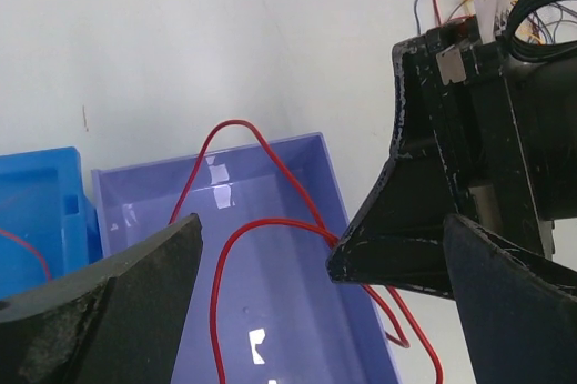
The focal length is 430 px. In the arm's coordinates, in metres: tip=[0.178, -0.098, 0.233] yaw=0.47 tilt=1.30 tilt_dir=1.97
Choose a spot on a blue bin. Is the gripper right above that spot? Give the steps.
Blue bin: at (26, 194)
Where the gripper would land: (261, 302)
Error right in the picture: about -0.155 m
Error up in the picture: about 0.052 m
Picture right, in the arm's axes = (cos(yaw), sin(yaw)) = (cos(0.47), sin(0.47)) = (0.892, 0.453)
Picture up, in the arm's axes = (-sin(yaw), cos(yaw)) = (-0.453, 0.892)
Move = error right * picture right + error up * picture up = -0.155 * (0.892, 0.453) + 0.052 * (-0.453, 0.892) = (-0.162, -0.024) m
Target = tip + move = (0.178, -0.098) + (-0.162, -0.024) = (0.016, -0.122) m
Length of the move = sqrt((-0.162)^2 + (-0.024)^2) = 0.164 m
Lined up (within 0.02 m)? 0.164 >= 0.02, so no
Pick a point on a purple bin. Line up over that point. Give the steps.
Purple bin: at (309, 366)
Where the gripper would land: (261, 302)
Error right in the picture: about 0.039 m
Error up in the picture: about -0.048 m
Picture right, in the arm's axes = (cos(yaw), sin(yaw)) = (cos(0.47), sin(0.47)) = (0.892, 0.453)
Picture up, in the arm's axes = (-sin(yaw), cos(yaw)) = (-0.453, 0.892)
Move = error right * picture right + error up * picture up = 0.039 * (0.892, 0.453) + (-0.048) * (-0.453, 0.892) = (0.057, -0.025) m
Target = tip + move = (0.178, -0.098) + (0.057, -0.025) = (0.235, -0.123) m
Length of the move = sqrt(0.057^2 + (-0.025)^2) = 0.062 m
Lined up before moving (within 0.02 m)? 0.062 >= 0.02, so no
